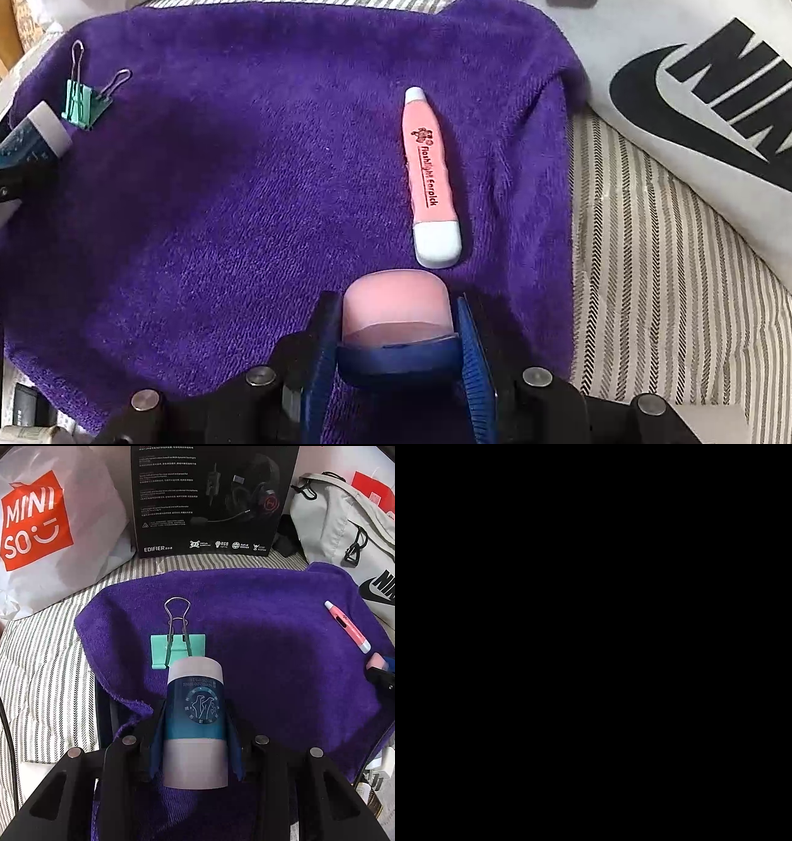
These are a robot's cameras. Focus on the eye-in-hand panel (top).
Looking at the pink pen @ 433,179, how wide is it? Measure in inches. Around 0.6 in
